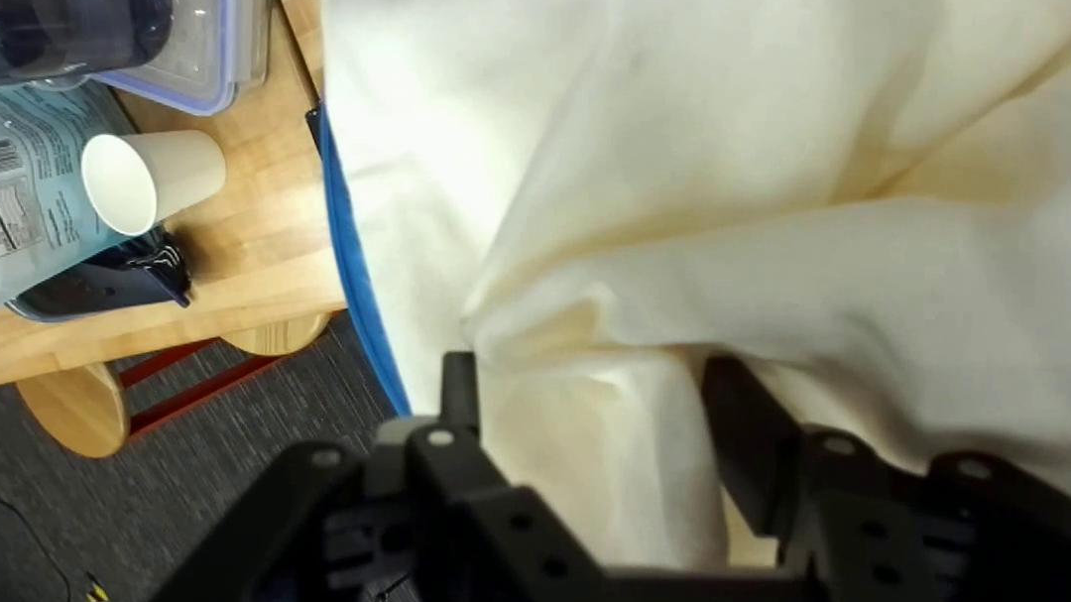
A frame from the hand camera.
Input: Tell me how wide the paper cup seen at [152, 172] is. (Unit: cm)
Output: Something like 7.2 centimetres.
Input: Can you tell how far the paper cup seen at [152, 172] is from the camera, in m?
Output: Around 0.573 metres.
